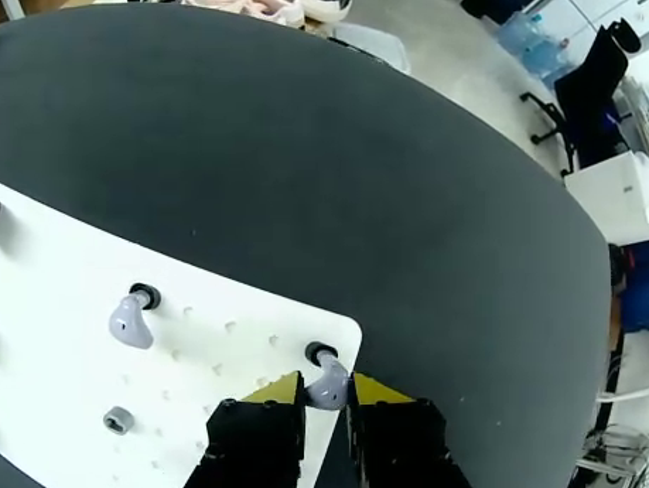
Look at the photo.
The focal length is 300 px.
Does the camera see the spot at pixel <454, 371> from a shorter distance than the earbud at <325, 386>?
No.
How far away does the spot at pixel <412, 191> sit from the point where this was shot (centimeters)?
17.1
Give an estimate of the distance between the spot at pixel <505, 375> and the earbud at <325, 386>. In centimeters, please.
16.2
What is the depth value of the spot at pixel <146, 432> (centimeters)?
9.8
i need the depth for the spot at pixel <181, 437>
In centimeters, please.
10.3
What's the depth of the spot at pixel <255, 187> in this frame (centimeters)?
14.4
